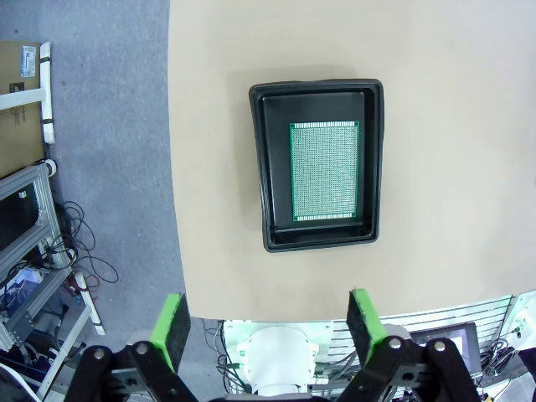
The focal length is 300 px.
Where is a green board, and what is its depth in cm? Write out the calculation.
Position in the image: (324, 146)
Edges: (324, 122), (324, 219)
Span in the image = 219 - 122 = 97 px
True span ~ 11.8 cm
Depth = focal length * true span / span in the image = 300 * 11.8 / 97 = 36.5 cm
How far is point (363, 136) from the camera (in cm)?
32.9
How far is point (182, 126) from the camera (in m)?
0.328
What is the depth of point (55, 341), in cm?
136.5
